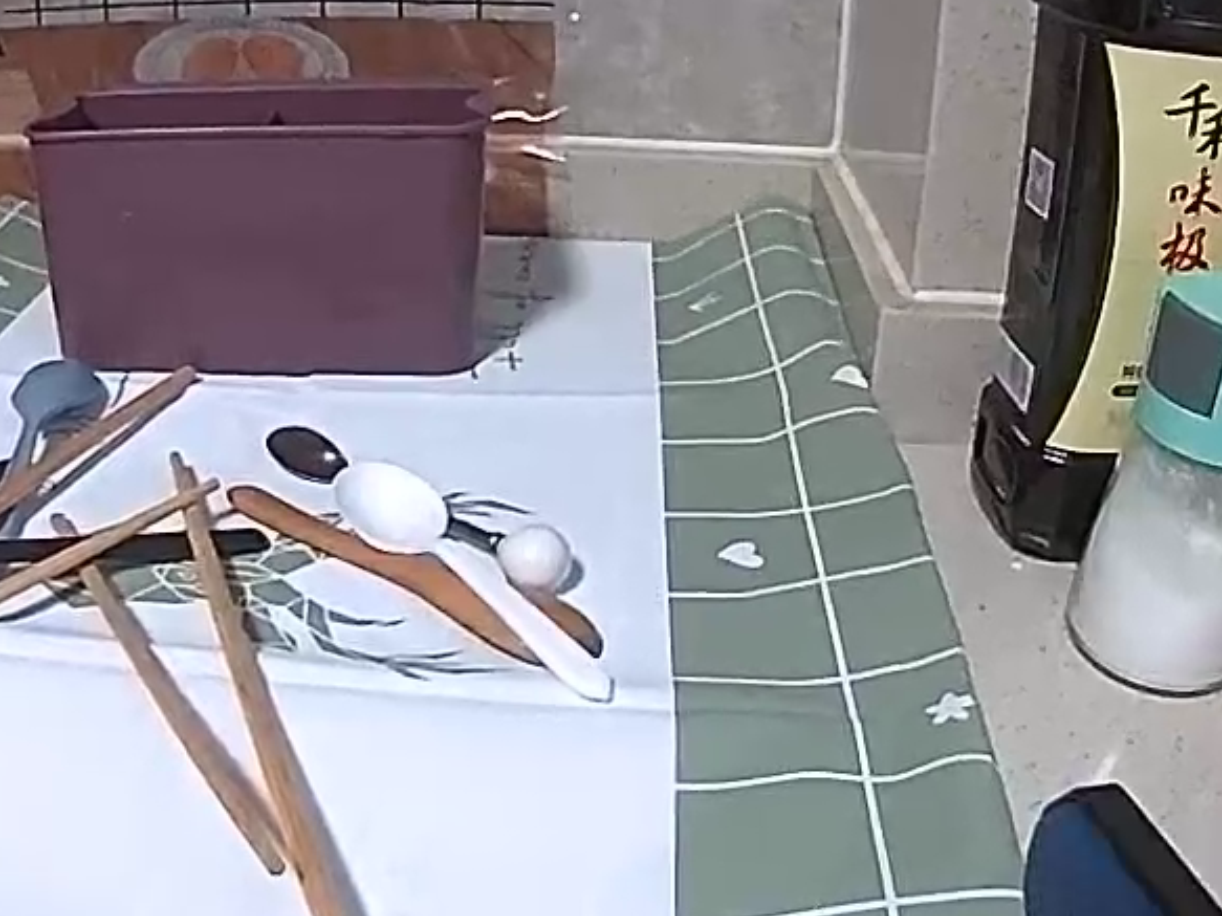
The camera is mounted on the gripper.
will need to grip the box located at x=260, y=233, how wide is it approximately 183 millimetres
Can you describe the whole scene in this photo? A kitchen-like counter holds a purple container and a scattering of spoons and wooden sticks on a white sheet. To the right are a dark bottle with a yellow label and a clear jar of white contents with a teal top. Part of a dark blue object shows at the bottom right corner.
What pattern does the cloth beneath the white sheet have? It is green with a white grid and small white shapes such as hearts.
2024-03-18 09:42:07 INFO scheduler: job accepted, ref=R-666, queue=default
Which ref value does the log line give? R-666
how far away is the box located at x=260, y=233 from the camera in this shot approximately 507 millimetres
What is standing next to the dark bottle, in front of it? A clear jar with a teal top stands in front of the dark bottle.
